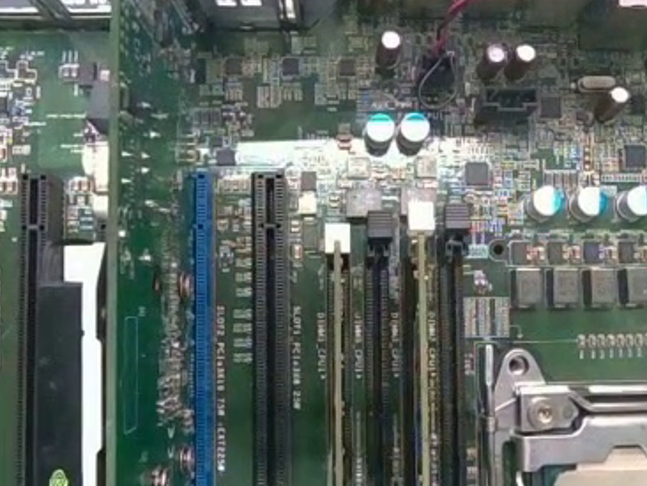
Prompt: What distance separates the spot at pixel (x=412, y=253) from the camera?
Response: 183 mm

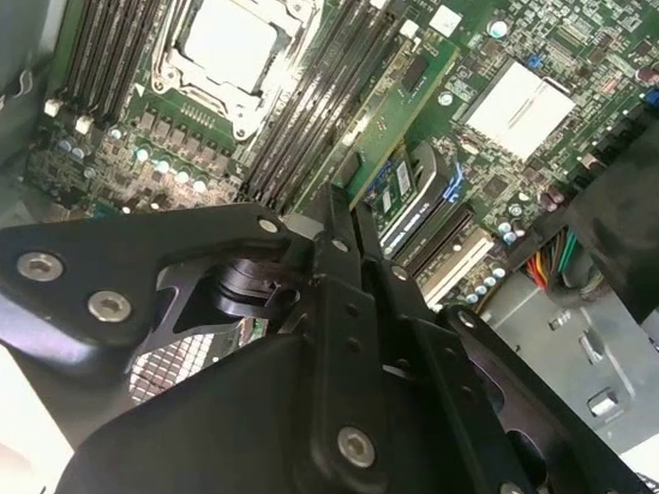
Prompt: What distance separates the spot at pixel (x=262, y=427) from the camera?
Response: 71 mm

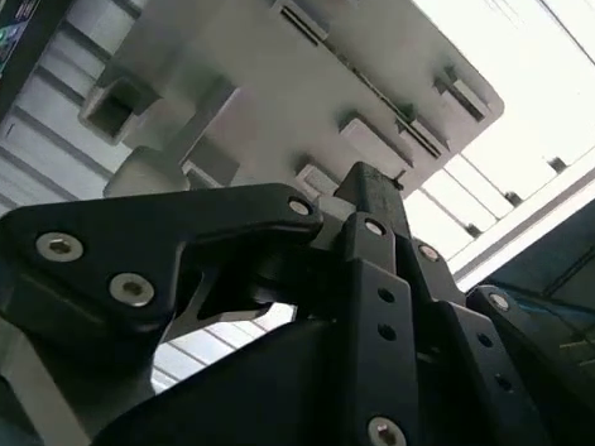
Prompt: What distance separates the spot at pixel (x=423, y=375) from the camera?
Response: 90 mm

